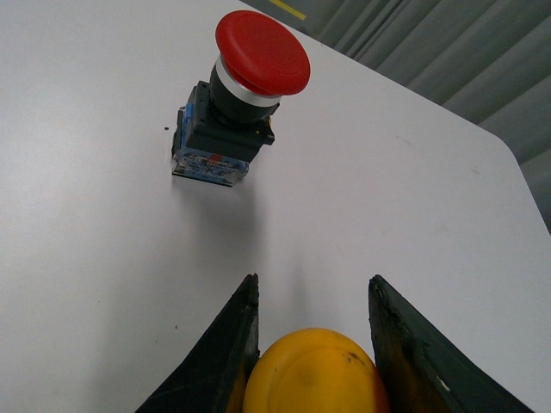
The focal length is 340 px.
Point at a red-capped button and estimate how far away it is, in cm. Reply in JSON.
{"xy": [264, 58], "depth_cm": 11.9}
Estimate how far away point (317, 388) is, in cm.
6.9
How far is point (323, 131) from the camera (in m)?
0.240
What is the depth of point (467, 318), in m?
0.229
